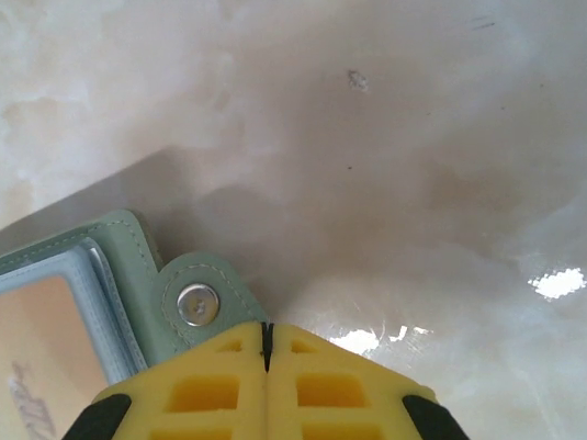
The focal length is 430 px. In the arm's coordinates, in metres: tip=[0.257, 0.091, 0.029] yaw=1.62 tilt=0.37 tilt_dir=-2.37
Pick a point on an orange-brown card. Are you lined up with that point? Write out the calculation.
Orange-brown card: pixel (17, 349)
Going straight down, the gripper lands at: (289, 302)
Error right in the picture ≈ -0.069 m
Error up in the picture ≈ -0.012 m
Picture right, in the arm's axes = (cos(yaw), sin(yaw)) = (cos(1.62), sin(1.62)) = (-0.049, 0.999)
Picture up, in the arm's axes = (-sin(yaw), cos(yaw)) = (-0.999, -0.049)
Move = error right * picture right + error up * picture up = -0.069 * (-0.049, 0.999) + (-0.012) * (-0.999, -0.049) = (0.015, -0.068) m
Goal = tip + move = (0.257, 0.091) + (0.015, -0.068) = (0.272, 0.023) m
Length of the move = sqrt(0.015^2 + (-0.068)^2) = 0.070 m
Lined up (within 0.02 m)? 0.070 >= 0.02, so no
